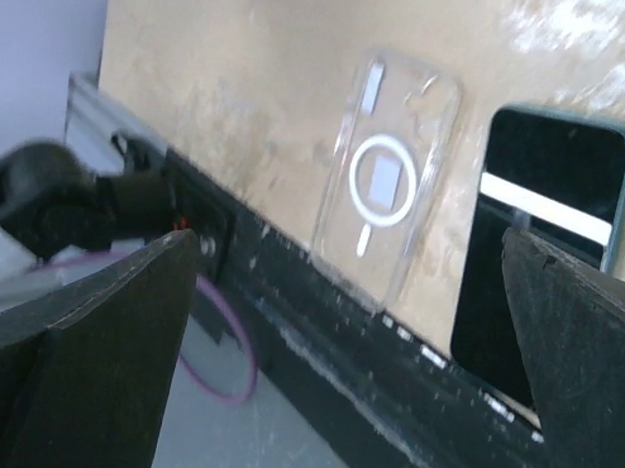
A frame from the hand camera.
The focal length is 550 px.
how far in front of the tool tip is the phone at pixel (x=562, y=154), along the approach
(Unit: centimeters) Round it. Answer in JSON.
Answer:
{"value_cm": 10}
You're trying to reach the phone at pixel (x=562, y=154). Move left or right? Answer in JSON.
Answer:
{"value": "right"}
